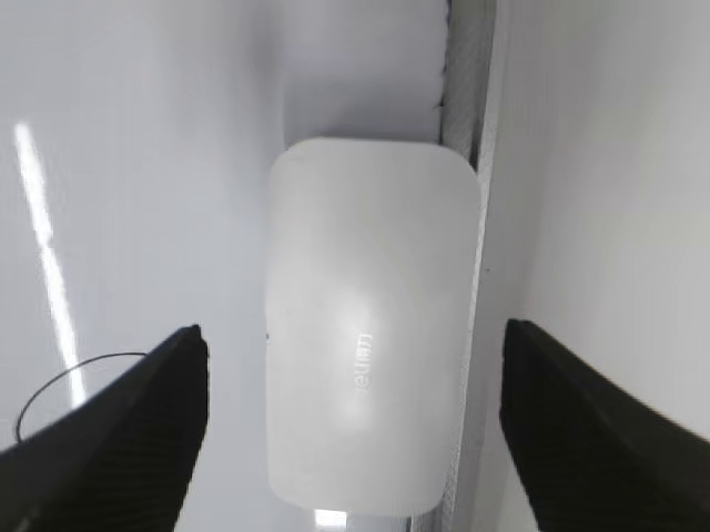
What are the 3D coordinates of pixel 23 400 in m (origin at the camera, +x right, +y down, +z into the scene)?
(-0.139, 0.065, 0.228)

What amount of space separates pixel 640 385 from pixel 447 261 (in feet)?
0.315

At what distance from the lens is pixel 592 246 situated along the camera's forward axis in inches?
7.73

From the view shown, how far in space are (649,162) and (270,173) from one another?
0.423 feet

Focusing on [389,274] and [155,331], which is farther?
[155,331]

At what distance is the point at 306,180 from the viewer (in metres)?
0.181

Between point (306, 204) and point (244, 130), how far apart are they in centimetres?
3.3

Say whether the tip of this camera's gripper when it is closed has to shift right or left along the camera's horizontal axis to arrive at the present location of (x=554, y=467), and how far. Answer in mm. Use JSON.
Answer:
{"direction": "right", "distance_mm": 35}

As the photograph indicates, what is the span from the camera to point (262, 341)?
21.3 centimetres

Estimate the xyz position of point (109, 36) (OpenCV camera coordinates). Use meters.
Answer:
(-0.080, -0.068, 0.177)

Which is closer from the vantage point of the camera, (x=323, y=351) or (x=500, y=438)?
(x=323, y=351)

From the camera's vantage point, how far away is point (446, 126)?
0.592 ft

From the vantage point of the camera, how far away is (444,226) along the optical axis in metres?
0.187

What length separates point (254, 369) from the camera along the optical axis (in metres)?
0.217

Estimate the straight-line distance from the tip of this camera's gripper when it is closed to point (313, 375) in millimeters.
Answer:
80

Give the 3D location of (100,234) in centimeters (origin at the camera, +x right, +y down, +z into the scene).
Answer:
(-9.4, -0.4, 20.1)

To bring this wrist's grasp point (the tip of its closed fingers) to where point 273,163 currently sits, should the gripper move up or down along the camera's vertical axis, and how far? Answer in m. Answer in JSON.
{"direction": "up", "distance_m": 0.054}

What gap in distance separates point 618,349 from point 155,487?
0.178m

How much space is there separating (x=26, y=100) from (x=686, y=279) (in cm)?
24.0

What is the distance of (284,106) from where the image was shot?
0.182 meters

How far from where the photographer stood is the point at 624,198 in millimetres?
190

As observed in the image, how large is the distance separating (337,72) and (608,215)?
0.106m

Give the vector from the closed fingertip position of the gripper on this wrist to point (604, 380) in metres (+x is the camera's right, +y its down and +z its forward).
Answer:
(0.043, -0.003, -0.029)

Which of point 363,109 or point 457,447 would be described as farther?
point 457,447

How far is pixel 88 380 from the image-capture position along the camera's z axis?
0.223 meters
